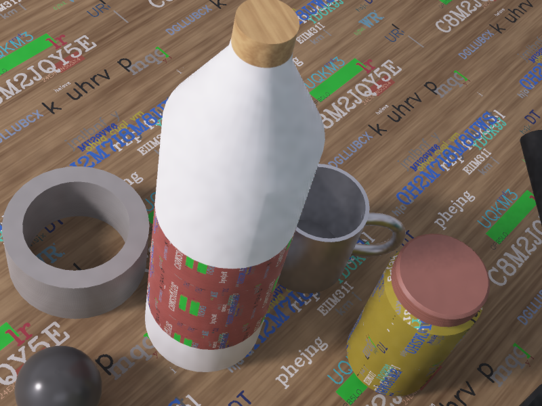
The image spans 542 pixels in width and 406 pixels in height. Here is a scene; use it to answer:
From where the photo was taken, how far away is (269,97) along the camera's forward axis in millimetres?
412

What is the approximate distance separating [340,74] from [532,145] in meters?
0.248

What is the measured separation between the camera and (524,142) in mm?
618

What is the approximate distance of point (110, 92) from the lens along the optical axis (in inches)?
29.77

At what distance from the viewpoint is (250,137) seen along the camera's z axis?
42.0cm

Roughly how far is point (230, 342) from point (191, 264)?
0.354ft

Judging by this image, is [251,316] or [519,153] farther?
[519,153]

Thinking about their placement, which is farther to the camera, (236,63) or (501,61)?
(501,61)

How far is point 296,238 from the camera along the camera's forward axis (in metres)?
0.618

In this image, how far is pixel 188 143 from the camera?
17.06 inches

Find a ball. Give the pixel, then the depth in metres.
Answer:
(58, 379), 0.547 metres

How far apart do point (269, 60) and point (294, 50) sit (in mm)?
433

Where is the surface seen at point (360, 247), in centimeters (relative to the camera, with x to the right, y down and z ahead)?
(7.1, 3.6, 67.9)

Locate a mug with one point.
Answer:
[333,218]

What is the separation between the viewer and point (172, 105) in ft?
1.470

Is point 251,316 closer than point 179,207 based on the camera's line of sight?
No

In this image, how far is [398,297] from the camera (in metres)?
0.546

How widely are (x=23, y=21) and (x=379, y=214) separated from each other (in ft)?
1.254

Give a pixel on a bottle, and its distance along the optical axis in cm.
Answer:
(230, 191), 43.4 cm

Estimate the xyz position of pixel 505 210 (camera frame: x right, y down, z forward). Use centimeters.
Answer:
(20.6, 0.6, 75.4)
